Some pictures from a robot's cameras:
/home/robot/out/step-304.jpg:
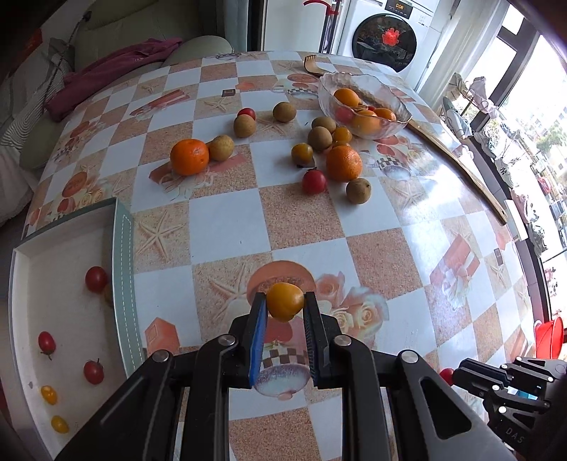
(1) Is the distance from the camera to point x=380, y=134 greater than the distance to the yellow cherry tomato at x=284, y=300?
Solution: yes
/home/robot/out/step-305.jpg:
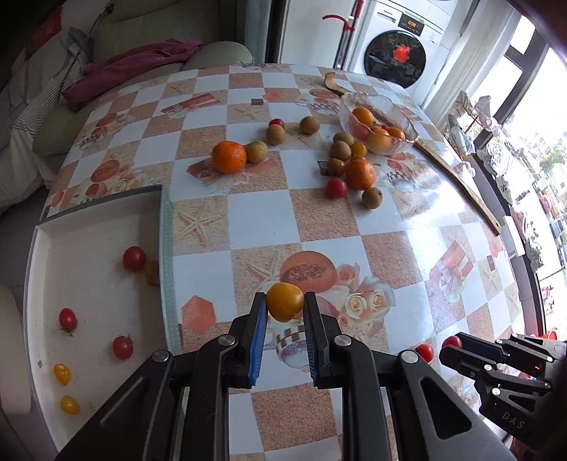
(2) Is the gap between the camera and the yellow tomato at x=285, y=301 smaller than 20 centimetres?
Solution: yes
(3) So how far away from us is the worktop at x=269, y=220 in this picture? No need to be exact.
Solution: roughly 22 centimetres
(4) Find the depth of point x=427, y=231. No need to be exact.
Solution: roughly 24 centimetres
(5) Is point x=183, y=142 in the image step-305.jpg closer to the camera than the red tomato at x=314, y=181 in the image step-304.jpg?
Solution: no
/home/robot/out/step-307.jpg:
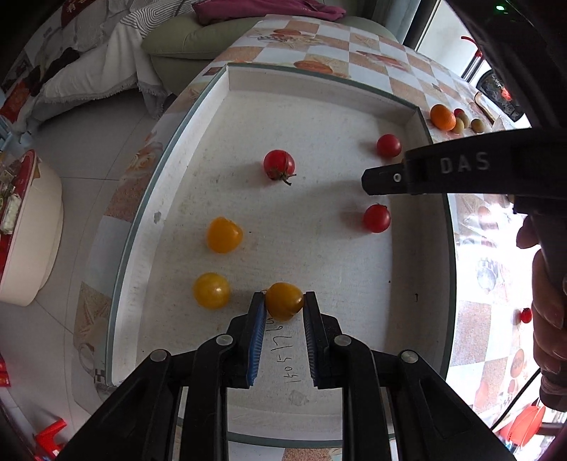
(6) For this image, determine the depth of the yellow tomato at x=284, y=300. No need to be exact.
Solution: roughly 11 centimetres
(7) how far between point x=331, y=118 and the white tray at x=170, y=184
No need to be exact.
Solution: roughly 16 centimetres
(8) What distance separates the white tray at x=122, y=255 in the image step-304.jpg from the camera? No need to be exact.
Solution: roughly 14 centimetres
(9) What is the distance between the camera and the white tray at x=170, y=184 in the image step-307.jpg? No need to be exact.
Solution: roughly 14 centimetres
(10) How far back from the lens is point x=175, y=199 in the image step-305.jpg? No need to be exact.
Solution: roughly 21 centimetres
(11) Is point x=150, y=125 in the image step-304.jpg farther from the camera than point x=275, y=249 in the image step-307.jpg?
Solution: yes
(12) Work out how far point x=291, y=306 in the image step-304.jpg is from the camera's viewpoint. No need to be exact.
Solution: roughly 11 centimetres
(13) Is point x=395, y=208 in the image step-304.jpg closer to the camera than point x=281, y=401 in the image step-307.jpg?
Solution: no
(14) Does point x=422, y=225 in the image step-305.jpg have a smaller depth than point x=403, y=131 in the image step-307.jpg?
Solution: no
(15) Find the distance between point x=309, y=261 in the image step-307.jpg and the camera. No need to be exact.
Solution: roughly 14 centimetres
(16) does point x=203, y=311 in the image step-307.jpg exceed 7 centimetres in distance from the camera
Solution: yes
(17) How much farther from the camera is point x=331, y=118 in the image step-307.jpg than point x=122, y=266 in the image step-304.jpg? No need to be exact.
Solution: 5 centimetres
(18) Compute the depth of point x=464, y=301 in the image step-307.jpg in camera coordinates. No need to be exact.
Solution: roughly 15 centimetres
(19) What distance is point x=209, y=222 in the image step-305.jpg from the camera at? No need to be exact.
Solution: roughly 21 centimetres
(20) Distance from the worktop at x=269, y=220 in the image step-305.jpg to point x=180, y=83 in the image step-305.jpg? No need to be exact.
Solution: roughly 37 centimetres
